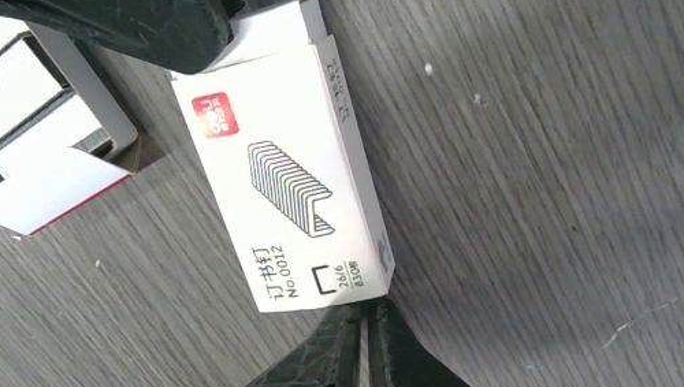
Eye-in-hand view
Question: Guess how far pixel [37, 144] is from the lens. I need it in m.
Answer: 0.134 m

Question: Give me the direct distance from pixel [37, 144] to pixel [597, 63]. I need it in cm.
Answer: 11.9 cm

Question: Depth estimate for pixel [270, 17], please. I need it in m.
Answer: 0.110 m

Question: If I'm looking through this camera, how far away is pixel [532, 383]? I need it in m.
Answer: 0.147 m

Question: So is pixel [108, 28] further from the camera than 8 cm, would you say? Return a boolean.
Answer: true

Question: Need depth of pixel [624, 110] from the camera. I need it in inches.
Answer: 4.6 in

